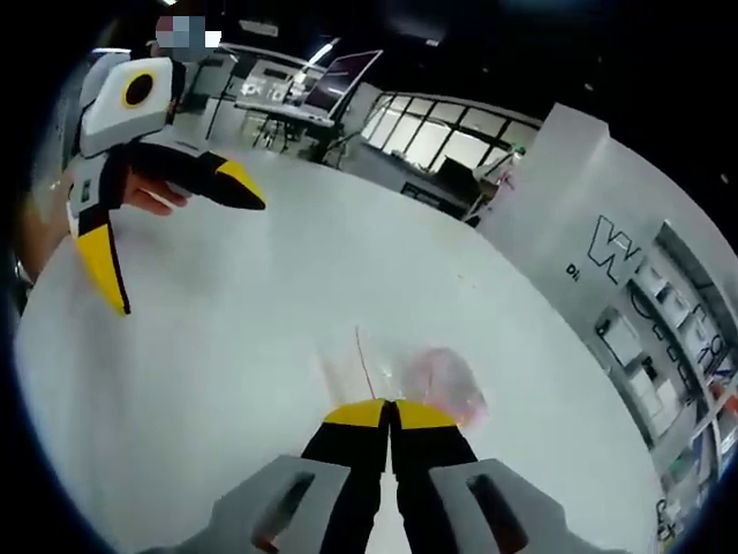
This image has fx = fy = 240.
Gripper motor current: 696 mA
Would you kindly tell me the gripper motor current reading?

696 mA

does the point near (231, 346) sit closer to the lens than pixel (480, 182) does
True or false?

true

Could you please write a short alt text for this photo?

Two yellow-tipped grippers over a white table

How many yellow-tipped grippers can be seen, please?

Two grippers

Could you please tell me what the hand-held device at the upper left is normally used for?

It is normally used for gripping and picking up objects.

